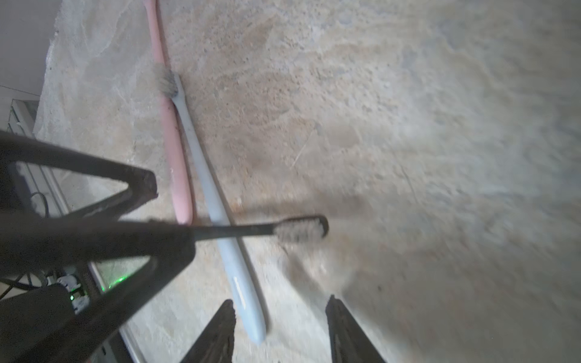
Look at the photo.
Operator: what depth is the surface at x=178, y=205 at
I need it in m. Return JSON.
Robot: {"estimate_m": 0.157}
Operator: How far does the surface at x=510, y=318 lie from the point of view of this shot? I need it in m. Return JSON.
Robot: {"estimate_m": 0.079}
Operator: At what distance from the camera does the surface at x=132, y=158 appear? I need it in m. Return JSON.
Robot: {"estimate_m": 0.190}
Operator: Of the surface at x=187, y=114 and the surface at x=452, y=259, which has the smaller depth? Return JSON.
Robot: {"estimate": "surface at x=452, y=259"}
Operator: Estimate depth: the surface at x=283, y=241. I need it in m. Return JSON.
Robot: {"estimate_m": 0.119}
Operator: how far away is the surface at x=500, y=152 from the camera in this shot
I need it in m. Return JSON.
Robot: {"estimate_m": 0.079}
